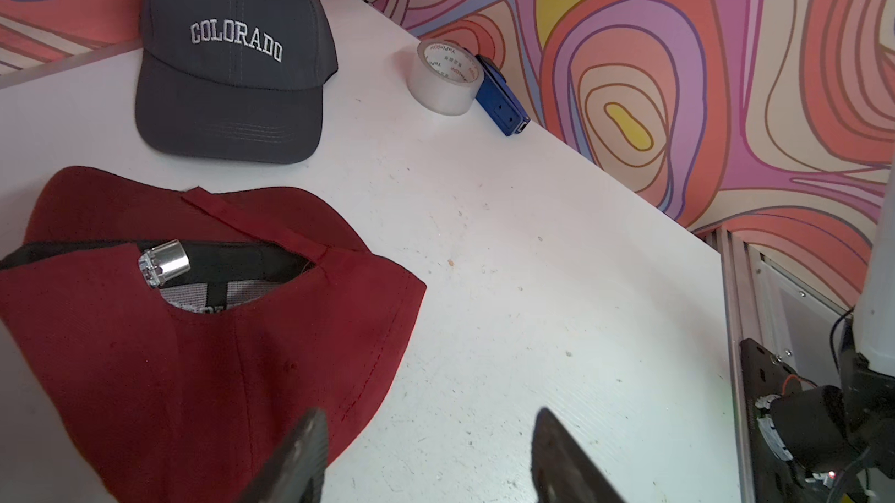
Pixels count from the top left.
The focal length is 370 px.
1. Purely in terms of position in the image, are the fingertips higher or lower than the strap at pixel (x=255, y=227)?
Lower.
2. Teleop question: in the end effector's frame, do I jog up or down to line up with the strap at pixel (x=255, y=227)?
Down.
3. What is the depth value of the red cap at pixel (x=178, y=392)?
188 millimetres.
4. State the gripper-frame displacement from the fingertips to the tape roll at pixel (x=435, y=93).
15 millimetres to the right, then 8 millimetres up, then 437 millimetres forward.
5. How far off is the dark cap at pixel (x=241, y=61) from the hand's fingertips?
388 millimetres.
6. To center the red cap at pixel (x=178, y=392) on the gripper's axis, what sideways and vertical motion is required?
125 millimetres to the left, then 70 millimetres down.
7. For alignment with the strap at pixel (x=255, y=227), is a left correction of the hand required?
Yes.
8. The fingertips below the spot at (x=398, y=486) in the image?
No.
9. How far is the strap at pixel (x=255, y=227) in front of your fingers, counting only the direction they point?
175 millimetres.
